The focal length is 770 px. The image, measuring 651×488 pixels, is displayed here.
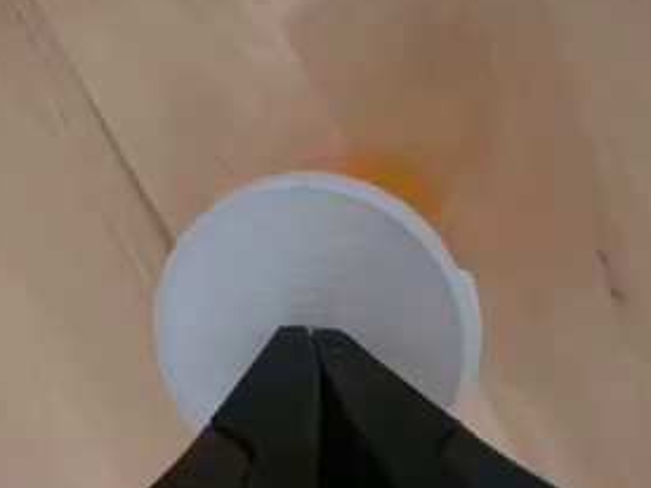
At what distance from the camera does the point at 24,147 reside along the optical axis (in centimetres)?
15.9

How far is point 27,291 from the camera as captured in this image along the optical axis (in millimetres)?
167

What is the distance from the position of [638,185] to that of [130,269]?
10.3 cm

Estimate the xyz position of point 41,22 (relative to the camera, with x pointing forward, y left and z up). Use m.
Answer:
(0.151, 0.059, 0.046)

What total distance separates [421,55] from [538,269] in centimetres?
4.8

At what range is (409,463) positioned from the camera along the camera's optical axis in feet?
0.23

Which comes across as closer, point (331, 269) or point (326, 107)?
point (331, 269)

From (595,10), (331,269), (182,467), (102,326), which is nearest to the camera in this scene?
(182,467)

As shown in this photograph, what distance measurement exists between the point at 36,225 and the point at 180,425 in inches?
2.18

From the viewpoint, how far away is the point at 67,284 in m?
0.17

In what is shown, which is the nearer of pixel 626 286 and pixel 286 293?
pixel 286 293

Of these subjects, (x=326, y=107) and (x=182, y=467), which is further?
(x=326, y=107)

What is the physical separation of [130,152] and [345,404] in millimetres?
93

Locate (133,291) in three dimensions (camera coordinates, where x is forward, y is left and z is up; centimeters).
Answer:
(16.5, 4.2, -1.0)

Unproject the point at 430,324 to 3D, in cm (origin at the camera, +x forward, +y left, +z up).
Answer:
(10.8, -1.4, -1.1)

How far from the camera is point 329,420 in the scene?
0.282 ft

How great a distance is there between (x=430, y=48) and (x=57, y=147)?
0.259 feet

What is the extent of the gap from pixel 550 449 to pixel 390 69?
0.279 feet

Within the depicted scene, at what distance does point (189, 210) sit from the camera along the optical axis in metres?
0.16

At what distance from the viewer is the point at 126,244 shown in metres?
0.16

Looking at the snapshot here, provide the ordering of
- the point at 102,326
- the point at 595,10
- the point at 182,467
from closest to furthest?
the point at 182,467 < the point at 595,10 < the point at 102,326

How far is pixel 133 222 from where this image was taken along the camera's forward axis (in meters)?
0.16

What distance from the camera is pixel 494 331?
0.16 m
